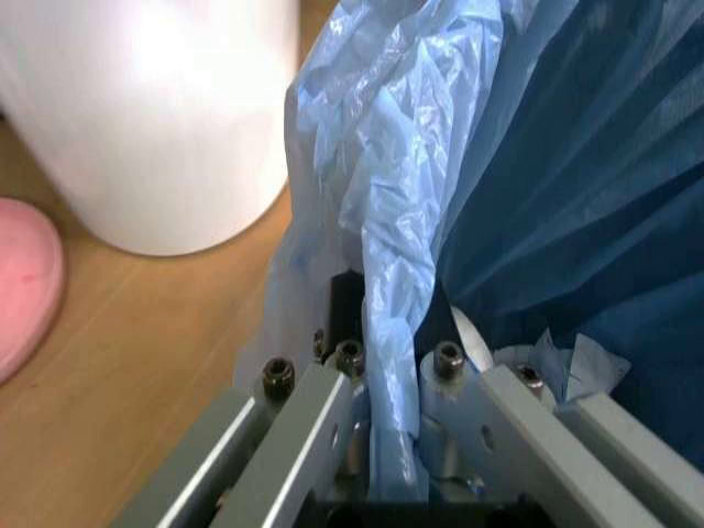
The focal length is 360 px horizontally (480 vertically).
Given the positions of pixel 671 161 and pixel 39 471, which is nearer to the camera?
pixel 671 161

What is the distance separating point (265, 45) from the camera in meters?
0.34

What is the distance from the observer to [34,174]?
487 millimetres

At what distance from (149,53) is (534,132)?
0.29 m

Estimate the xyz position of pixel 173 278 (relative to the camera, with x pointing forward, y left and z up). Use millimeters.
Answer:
(448, 225, -11)

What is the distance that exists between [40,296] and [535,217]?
50.1cm

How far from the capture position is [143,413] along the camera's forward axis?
1.247 feet

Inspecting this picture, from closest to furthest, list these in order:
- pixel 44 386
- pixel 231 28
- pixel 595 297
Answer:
pixel 595 297 → pixel 231 28 → pixel 44 386

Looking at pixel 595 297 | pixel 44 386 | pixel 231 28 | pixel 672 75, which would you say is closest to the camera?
pixel 672 75

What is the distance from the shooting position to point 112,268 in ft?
1.46

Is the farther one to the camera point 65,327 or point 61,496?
point 65,327

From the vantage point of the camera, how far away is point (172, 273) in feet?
1.48

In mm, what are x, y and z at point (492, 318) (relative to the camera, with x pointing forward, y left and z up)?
(260, -105, -28)

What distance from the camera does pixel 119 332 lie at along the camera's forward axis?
0.41 metres

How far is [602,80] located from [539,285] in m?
0.10

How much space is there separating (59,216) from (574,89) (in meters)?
0.58

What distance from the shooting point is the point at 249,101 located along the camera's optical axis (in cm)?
36.4

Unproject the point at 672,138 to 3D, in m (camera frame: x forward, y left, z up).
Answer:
(0.163, -0.150, 0.045)

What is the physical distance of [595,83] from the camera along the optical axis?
0.543 feet

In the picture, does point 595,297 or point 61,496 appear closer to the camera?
point 595,297

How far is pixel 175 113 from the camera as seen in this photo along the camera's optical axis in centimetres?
32.8

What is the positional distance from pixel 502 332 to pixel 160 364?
14.27 inches

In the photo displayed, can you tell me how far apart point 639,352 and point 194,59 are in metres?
0.37
